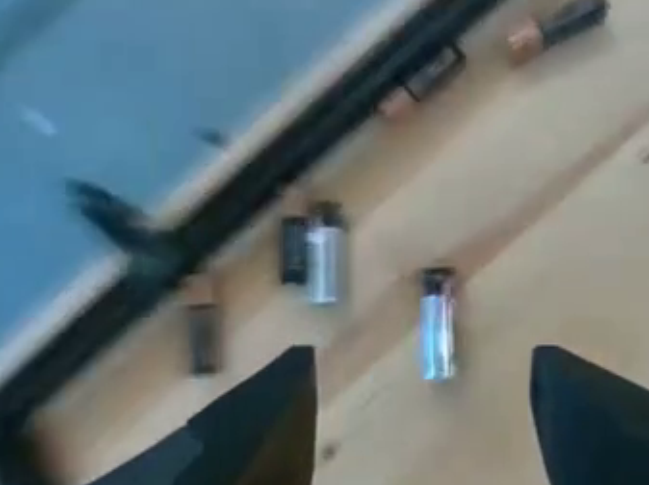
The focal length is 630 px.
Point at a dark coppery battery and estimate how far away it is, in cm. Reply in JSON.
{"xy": [547, 31], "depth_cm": 29.3}
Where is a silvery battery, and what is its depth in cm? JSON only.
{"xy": [440, 368], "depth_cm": 26.9}
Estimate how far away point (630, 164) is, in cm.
27.9
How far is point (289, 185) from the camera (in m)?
0.314
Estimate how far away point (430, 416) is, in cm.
27.3
